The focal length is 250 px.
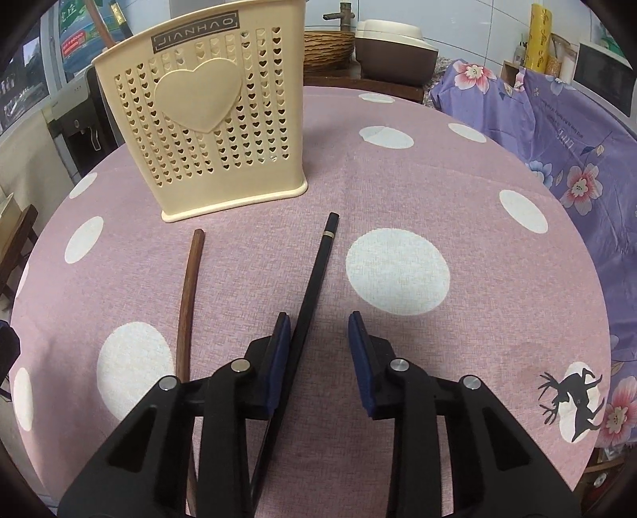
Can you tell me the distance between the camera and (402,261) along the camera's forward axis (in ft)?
0.513

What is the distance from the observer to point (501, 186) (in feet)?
0.724

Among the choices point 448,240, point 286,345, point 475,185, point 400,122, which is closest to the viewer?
point 286,345

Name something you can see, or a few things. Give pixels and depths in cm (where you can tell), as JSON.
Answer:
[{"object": "brown chopstick", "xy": [187, 303], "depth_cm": 13.4}, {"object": "purple flowered cloth", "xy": [557, 132]}, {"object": "black chopstick", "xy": [315, 279], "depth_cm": 14.5}]

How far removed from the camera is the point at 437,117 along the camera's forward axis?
350mm

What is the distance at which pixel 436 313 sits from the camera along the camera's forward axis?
13.2 cm

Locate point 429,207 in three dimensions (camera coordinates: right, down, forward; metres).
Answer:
(0.094, -0.043, 0.191)

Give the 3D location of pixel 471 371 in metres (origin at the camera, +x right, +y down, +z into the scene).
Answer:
(0.087, 0.065, 0.108)

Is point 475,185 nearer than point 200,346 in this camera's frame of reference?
No

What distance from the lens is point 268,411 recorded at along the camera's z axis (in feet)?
0.212

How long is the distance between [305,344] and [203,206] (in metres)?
0.140

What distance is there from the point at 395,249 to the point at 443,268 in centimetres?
3.7

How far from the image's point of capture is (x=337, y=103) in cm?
36.3

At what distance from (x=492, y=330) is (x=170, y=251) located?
23.5 cm

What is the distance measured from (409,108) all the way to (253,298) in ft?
1.382

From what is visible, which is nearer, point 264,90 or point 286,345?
point 286,345

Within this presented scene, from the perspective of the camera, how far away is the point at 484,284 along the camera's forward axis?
14.3 centimetres

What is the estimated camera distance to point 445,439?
0.087 meters
